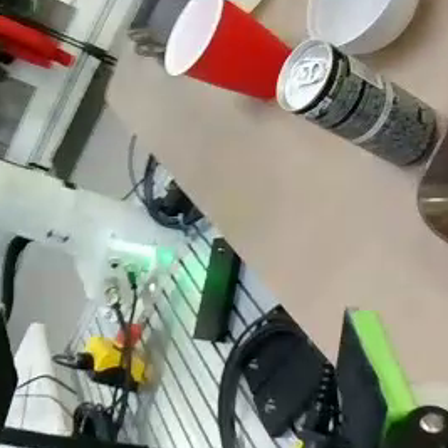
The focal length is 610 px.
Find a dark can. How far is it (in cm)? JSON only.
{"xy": [328, 86], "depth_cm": 36.6}
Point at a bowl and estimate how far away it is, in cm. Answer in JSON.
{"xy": [349, 0], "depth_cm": 52.7}
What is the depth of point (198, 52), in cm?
56.3
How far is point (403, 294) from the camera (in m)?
0.39
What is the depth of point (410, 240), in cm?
40.1
